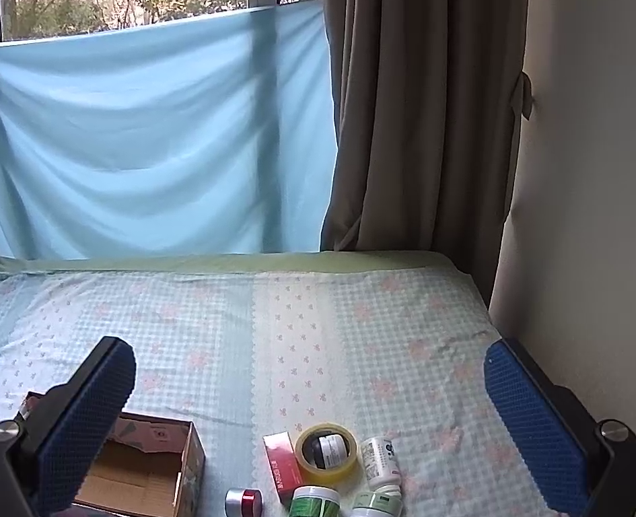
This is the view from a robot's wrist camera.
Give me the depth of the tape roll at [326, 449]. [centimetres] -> Maybe 57.0 cm.
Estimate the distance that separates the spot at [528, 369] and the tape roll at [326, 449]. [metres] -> The distance is about 0.537 m.
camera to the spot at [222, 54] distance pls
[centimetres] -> Somewhere near 97.6 cm.
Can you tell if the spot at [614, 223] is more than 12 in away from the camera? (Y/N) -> Y.
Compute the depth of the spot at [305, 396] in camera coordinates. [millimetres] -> 703 mm from the camera.
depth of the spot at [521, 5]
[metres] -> It's about 0.726 m away.
